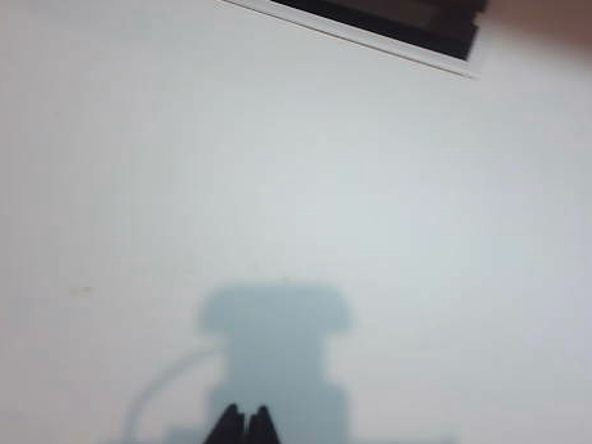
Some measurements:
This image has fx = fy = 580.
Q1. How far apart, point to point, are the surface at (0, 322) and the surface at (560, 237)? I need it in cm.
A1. 36.6cm

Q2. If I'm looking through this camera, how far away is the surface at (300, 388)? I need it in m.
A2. 0.357m

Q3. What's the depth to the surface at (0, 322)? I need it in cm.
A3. 37.4cm

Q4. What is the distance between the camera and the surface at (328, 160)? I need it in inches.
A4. 16.3in

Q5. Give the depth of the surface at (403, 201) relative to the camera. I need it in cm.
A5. 40.1cm

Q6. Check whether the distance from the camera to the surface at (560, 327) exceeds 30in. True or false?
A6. false

